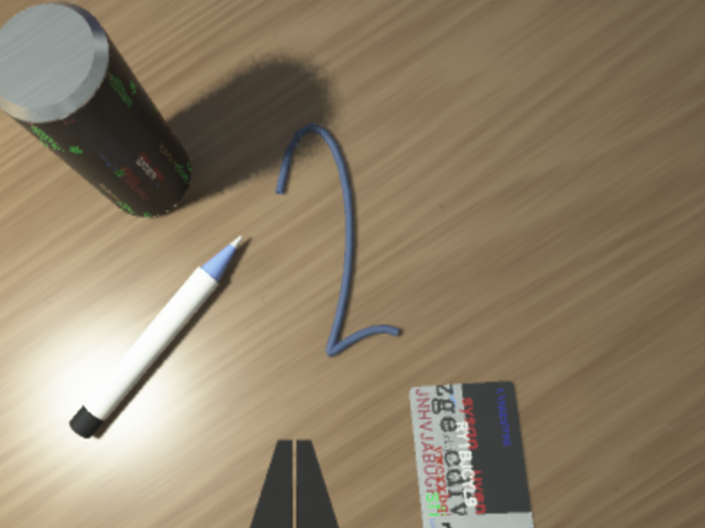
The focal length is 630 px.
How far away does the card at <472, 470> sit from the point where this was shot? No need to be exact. 330 millimetres
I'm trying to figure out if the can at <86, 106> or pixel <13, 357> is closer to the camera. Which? the can at <86, 106>
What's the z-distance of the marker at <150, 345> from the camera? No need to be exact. 332 millimetres
